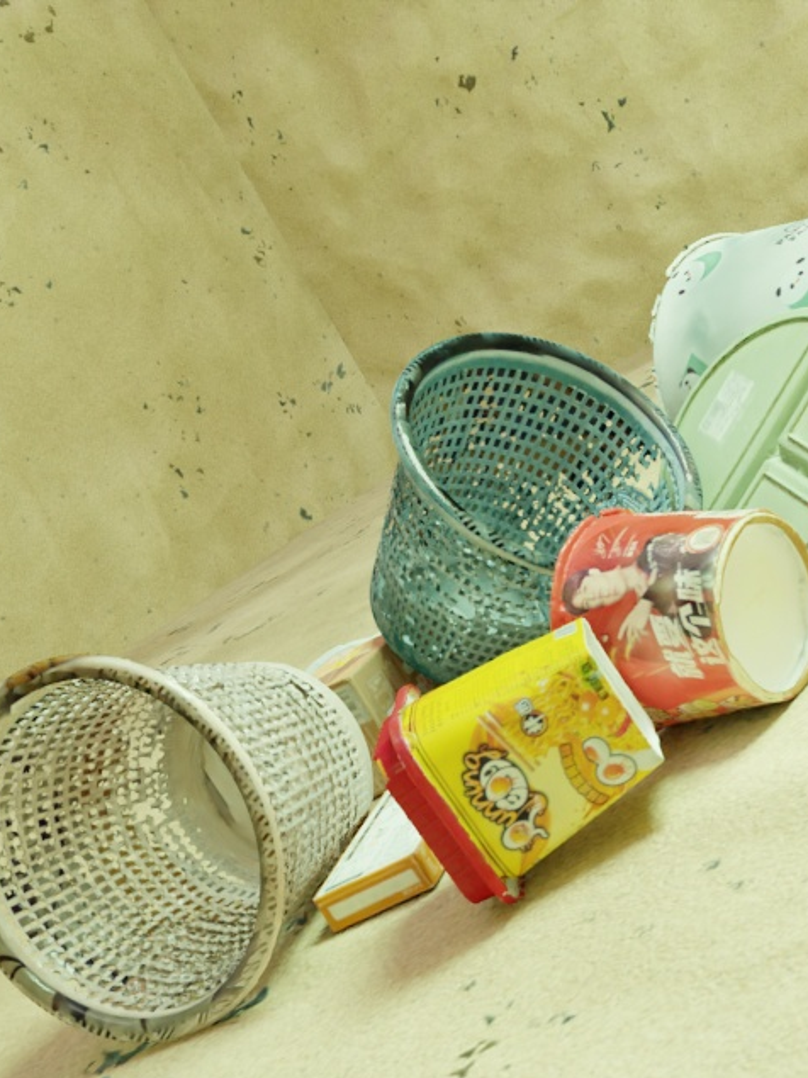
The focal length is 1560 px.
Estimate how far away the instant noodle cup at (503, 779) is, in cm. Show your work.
Edges: (413, 825), (622, 678)
Real size ≈ 13.6 cm
Size in the image = √((622 − 413)² + (825 − 678)²) = 256 px
Distance = focal length × real size / size in the image = 1560 × 13.6 / 256 = 82.9 cm
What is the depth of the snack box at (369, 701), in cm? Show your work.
Edges: (308, 666), (372, 750)
Real size ≈ 7.9 cm
Size in the image = √((372 − 308)² + (750 − 666)²) = 106 px
Distance = focal length × real size / size in the image = 1560 × 7.9 / 106 = 116.3 cm
